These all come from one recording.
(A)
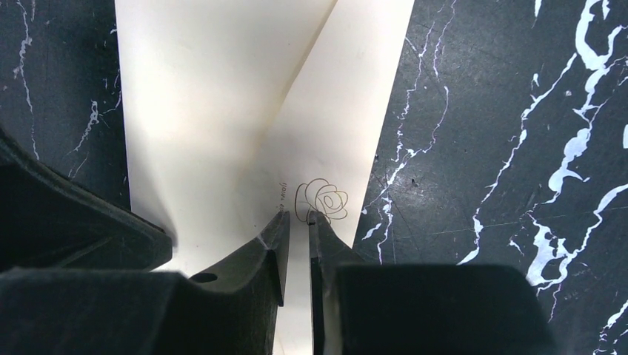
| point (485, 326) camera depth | 3.0cm. |
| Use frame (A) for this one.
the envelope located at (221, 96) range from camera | 13.4cm. |
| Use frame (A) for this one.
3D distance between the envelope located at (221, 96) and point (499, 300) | 12.6cm. |
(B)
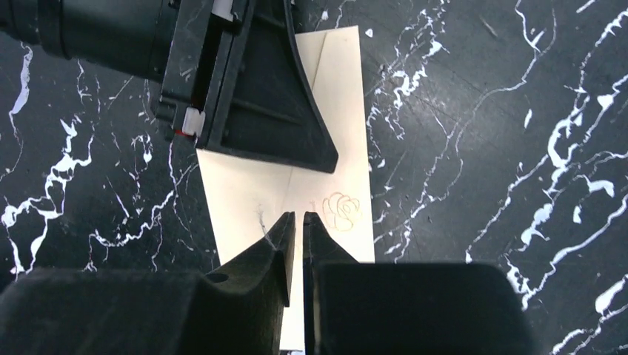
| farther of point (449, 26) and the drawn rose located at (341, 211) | The drawn rose located at (341, 211). |
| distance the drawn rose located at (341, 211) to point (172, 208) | 11.9cm. |
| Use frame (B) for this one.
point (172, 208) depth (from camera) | 22.5cm. |
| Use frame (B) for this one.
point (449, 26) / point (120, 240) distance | 26.1cm. |
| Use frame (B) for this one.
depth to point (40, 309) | 3.1cm. |
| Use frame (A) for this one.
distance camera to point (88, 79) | 13.4cm. |
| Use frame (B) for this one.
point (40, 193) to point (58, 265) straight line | 6.1cm. |
